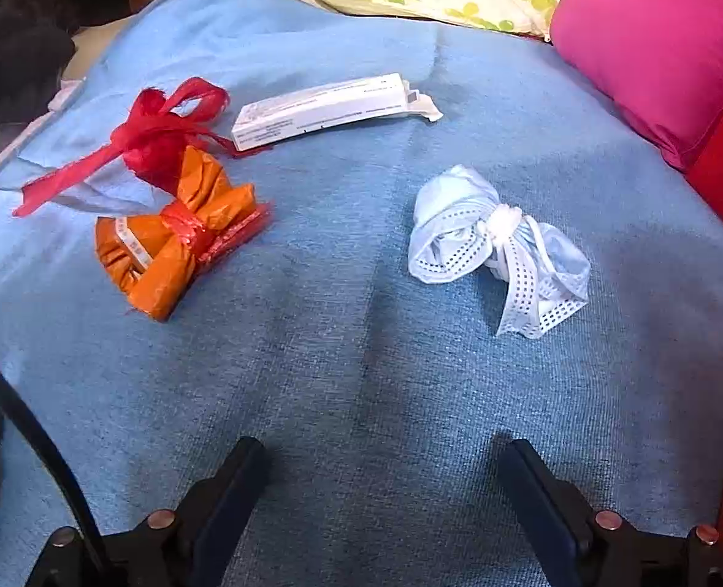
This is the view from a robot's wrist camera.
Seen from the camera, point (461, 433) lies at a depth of 0.11 m.
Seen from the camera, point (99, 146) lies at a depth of 0.25 m.
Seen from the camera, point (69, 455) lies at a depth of 0.10 m.
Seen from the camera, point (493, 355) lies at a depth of 0.12 m.
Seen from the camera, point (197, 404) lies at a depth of 0.11 m.
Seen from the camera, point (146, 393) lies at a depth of 0.12 m.
